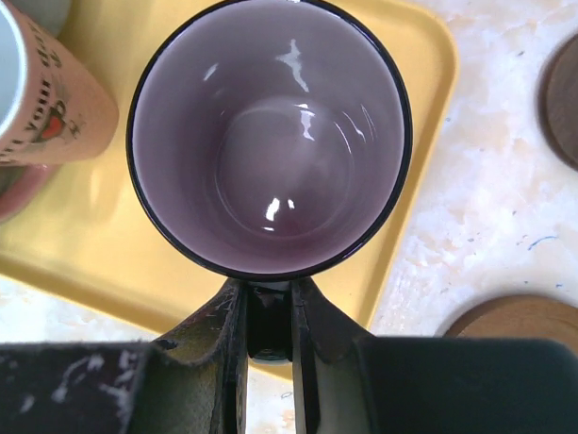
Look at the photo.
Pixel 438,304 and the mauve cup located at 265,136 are 14.4 cm apart.
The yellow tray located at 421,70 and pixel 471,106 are 3.6 cm apart.
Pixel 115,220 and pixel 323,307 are 17.2 cm apart.
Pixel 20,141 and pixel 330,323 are 14.2 cm apart.
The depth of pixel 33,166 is 19.3 cm.
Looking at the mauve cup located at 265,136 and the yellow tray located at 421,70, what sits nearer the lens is the mauve cup.
